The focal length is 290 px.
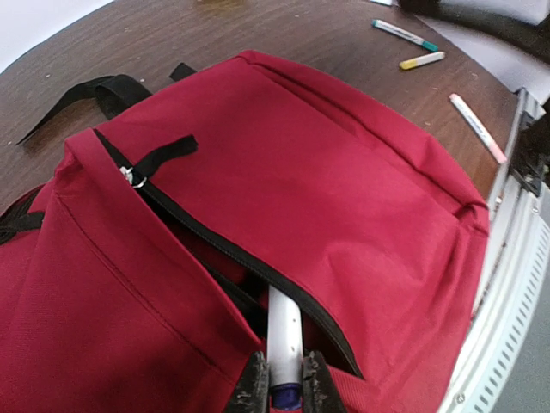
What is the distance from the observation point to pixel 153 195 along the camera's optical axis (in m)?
0.134

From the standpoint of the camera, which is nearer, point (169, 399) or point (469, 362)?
point (169, 399)

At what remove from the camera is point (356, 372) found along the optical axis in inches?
4.65

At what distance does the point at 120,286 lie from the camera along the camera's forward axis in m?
0.138

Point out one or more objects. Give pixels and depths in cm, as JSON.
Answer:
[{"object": "white marker", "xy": [284, 340], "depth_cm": 9.4}, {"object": "teal-capped marker", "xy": [404, 34], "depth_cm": 40.6}]

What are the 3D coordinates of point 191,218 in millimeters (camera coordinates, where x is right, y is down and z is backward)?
(-42, 2, -128)

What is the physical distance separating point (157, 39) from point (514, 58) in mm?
663

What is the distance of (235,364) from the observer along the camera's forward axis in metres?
0.134

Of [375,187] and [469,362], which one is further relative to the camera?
[469,362]

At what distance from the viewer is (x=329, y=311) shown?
0.451 feet

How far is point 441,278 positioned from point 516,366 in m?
0.191

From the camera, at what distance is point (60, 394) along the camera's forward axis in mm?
108

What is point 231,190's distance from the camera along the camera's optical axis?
16.1 cm

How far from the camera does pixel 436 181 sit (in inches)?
8.74

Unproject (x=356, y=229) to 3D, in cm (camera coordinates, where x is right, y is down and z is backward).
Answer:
(4.5, 0.8, -17.2)

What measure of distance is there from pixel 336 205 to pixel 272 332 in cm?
10.0

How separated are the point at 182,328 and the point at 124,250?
2.05 inches

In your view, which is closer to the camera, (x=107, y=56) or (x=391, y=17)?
(x=107, y=56)
